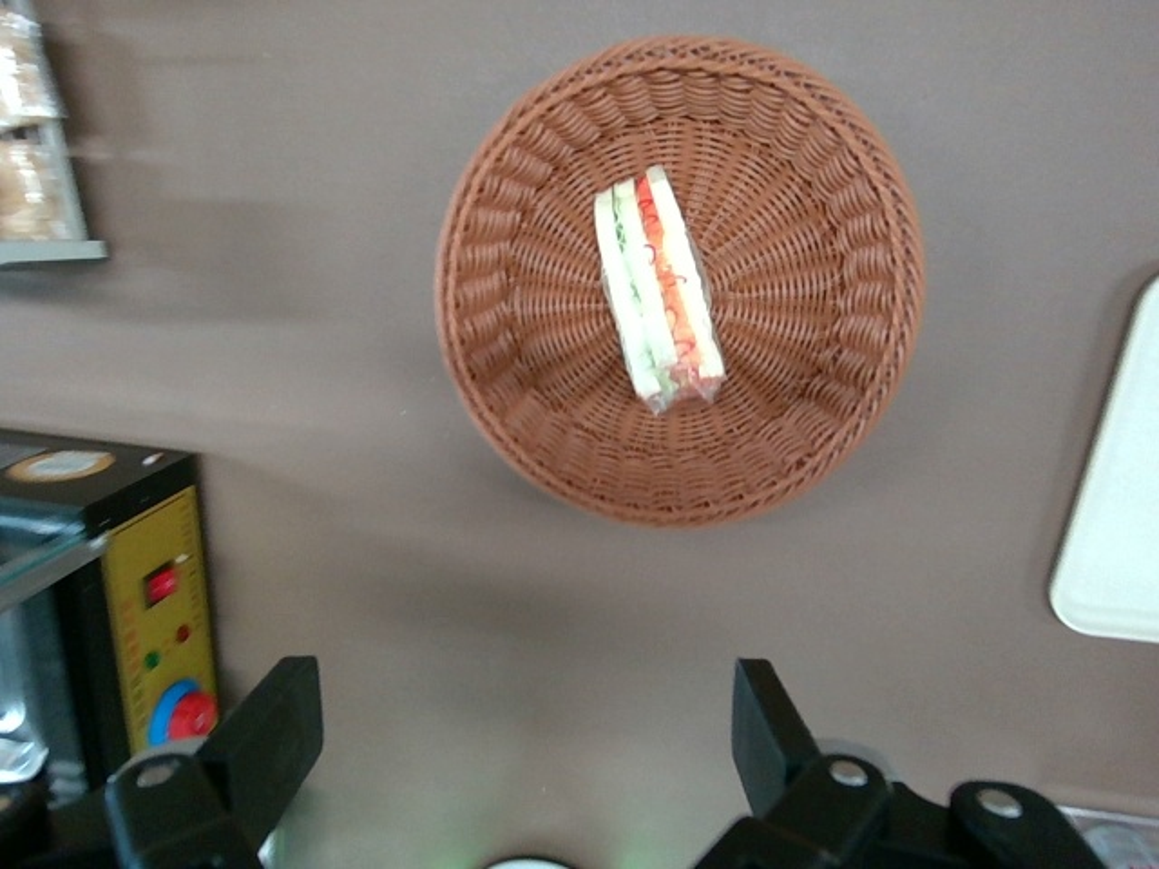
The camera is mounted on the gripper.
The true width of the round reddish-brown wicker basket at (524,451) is 290 millimeters.
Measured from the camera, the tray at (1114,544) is 492 millimeters away.
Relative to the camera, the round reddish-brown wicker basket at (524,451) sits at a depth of 470 millimeters.
